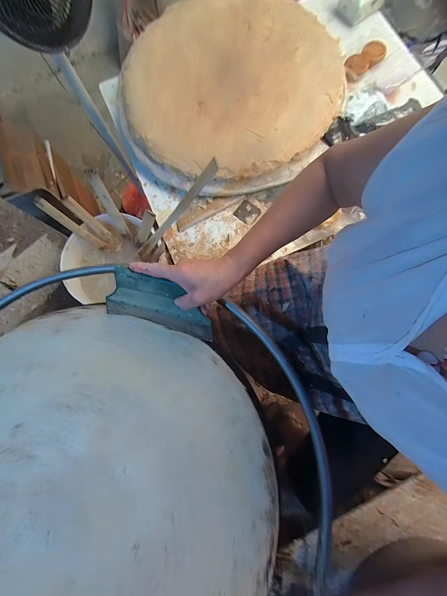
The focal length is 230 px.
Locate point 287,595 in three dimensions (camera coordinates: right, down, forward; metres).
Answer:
(0.146, 0.677, 0.524)

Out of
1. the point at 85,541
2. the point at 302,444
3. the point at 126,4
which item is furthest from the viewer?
the point at 126,4

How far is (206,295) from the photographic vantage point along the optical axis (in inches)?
12.87

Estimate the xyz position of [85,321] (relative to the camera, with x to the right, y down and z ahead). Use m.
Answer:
(-0.260, 0.044, 0.436)

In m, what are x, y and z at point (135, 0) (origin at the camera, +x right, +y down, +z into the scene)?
(-0.523, -1.773, 1.373)

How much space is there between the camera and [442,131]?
0.609 ft

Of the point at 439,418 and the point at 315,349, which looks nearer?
the point at 439,418

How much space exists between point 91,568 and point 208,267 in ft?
1.651

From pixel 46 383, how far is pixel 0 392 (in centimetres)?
9.2

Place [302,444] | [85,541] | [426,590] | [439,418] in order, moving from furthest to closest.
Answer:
[302,444] → [85,541] → [426,590] → [439,418]

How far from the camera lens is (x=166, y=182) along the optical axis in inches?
26.69

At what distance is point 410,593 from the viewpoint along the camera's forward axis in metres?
0.299

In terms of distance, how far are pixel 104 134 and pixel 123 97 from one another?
30.5cm

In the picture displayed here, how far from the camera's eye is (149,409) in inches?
16.01

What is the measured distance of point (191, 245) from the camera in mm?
660

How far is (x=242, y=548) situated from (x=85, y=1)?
46.94 inches

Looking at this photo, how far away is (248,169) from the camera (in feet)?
2.028

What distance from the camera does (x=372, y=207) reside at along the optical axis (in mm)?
258

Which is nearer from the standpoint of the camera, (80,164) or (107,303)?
(107,303)

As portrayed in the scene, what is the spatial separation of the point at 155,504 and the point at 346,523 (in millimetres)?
485

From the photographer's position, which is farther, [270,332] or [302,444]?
[302,444]

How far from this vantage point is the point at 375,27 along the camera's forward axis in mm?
800

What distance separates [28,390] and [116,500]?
245mm
